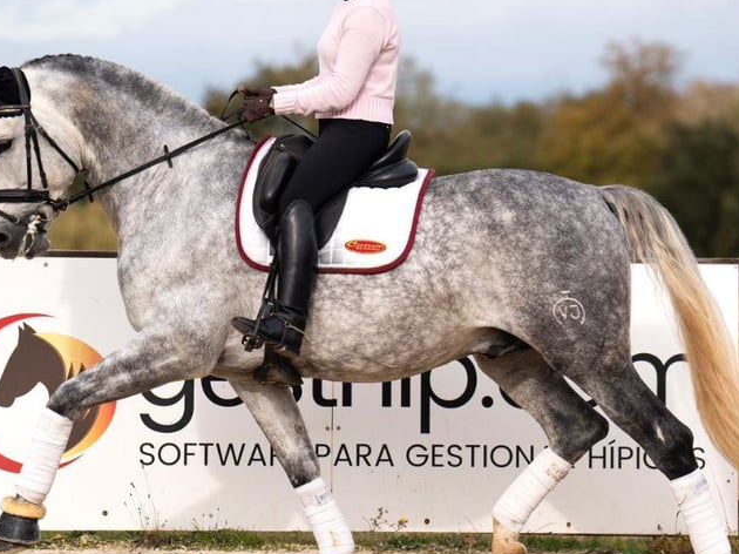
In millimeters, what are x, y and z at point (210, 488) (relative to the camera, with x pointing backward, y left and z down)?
(-13970, 936, 1246)

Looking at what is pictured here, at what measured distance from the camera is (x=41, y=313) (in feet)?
46.2

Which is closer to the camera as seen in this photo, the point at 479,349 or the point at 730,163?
the point at 479,349

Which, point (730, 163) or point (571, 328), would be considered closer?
point (571, 328)

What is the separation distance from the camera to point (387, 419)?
45.9 feet

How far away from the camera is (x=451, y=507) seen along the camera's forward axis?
14.0 m

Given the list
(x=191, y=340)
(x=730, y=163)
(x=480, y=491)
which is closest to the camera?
(x=191, y=340)

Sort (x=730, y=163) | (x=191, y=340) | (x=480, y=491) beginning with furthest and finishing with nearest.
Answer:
(x=730, y=163) → (x=480, y=491) → (x=191, y=340)

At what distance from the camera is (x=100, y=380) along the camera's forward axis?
10.4 meters

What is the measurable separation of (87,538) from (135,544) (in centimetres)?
32

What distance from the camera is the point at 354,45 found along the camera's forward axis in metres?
10.5

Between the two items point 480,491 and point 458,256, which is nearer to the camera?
point 458,256

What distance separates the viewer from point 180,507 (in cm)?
1395

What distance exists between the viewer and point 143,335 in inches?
414

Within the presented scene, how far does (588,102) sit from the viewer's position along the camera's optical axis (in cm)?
3698

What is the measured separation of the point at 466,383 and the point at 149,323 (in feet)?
12.5

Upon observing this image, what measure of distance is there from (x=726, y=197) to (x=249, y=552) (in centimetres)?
2402

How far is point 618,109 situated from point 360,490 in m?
23.3

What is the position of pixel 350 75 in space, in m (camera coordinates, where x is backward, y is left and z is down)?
(-10.54, 0.09, -0.89)

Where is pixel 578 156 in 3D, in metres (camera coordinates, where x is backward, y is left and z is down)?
(-36.69, -3.24, -1.86)

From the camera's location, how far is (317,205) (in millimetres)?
10597

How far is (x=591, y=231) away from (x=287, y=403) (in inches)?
70.0

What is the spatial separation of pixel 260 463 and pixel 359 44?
4113mm
